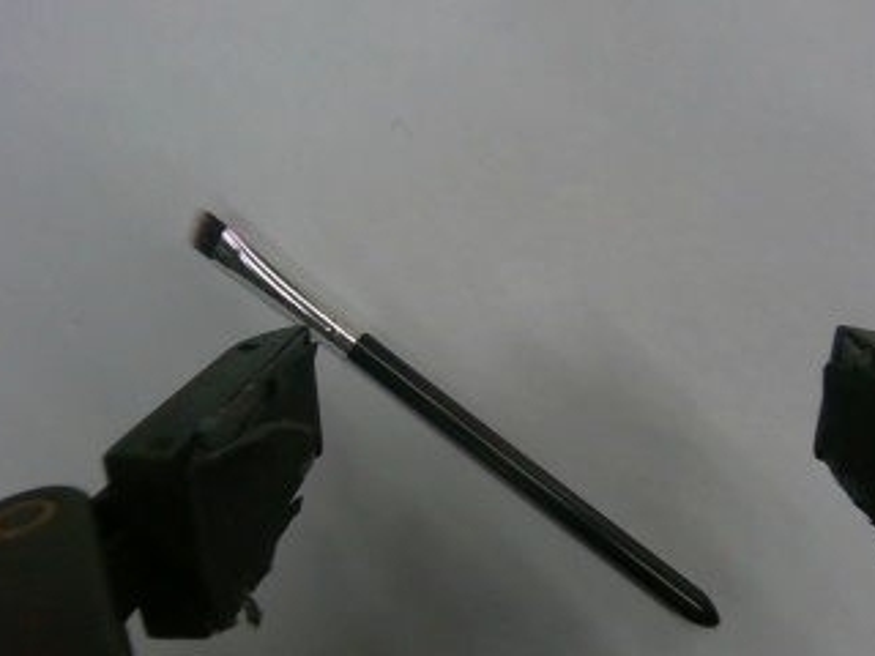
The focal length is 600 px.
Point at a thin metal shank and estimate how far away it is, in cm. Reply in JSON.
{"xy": [236, 255], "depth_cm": 14.3}
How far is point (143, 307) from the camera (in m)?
0.142
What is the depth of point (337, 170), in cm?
14.6
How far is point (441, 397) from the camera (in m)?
0.141
